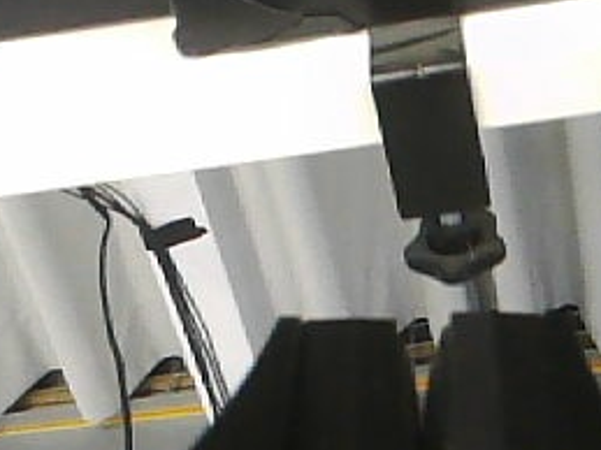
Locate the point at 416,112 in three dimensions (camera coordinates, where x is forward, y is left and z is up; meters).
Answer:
(0.354, -0.036, 0.035)

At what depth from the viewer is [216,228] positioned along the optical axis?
0.768 m

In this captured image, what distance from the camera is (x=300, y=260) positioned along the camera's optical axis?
1.349 m

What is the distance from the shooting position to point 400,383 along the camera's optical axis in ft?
0.342

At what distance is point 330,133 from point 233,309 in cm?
42.7

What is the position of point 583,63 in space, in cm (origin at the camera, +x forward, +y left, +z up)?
(34.7, -8.8, 5.0)

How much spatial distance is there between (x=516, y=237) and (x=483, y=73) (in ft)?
3.085

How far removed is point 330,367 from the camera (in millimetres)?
107

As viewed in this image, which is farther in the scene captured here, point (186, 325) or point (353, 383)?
point (186, 325)

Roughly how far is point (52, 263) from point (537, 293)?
0.564m

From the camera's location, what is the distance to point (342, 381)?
0.343ft

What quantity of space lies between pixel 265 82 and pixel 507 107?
0.079 meters

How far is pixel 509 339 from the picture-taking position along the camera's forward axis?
0.352 ft

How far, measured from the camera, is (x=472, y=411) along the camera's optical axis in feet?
0.314

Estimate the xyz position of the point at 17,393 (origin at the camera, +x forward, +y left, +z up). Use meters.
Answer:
(1.547, 0.356, -0.211)

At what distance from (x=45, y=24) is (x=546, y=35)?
18.3cm

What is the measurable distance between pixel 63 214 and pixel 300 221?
27.3 cm

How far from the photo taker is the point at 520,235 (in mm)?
1281

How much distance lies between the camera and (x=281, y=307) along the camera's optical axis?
1398 millimetres
